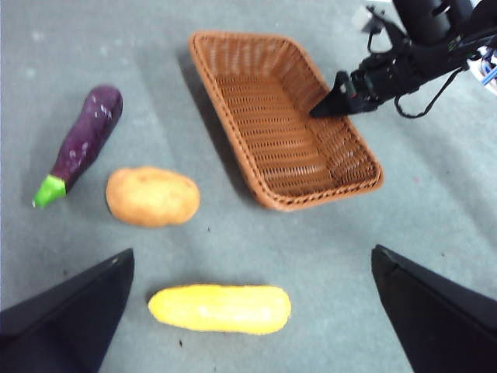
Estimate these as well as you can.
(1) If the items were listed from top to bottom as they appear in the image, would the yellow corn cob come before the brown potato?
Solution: No
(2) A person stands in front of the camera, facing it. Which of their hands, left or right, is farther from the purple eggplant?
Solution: Left
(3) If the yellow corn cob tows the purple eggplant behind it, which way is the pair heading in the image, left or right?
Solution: Right
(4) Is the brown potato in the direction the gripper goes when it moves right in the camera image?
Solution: No
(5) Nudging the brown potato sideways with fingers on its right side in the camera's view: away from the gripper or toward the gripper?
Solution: Away from the gripper
